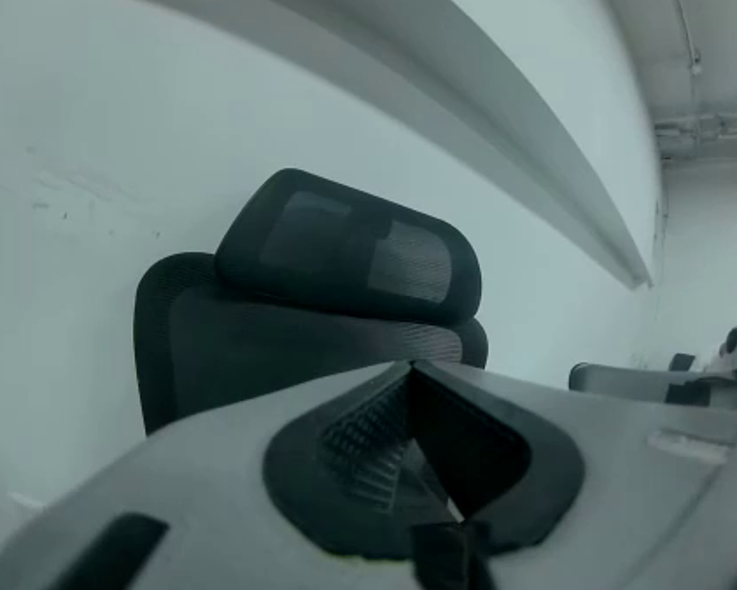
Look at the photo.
Compare the depth of the spot at (275, 342) and the spot at (540, 328); which is closer to the camera? Reply in plain English. -> It's the spot at (275, 342).
Give me the range from the camera to the spot at (286, 310). Reply in plain English. -> Depth: 366 mm.
Does the camera see the spot at (517, 305) at a greater distance than the spot at (426, 230)? -> Yep
